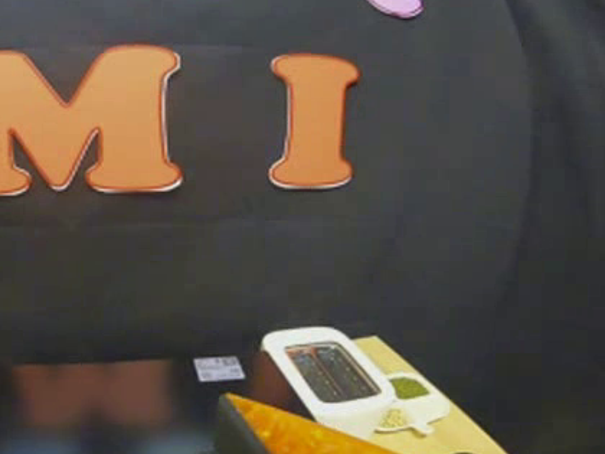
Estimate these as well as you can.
Question: Estimate the distance that separates point x=222, y=120 and the toaster oven located at x=100, y=444. [inches] Leave out the unit.
Answer: 23.7

Question: what depth is point x=247, y=153 at
[inches] Leave out the unit.
Answer: 32.0

Question: Find the depth of point x=365, y=248. [inches] Leave out the unit.
Answer: 38.5

Question: Tell me the distance from the camera to the toaster oven located at x=100, y=444. [inches] Leave out the unit.
Answer: 14.7

Question: dist point x=154, y=227 to point x=465, y=359 (inches)? Leave out the unit.
Answer: 38.0

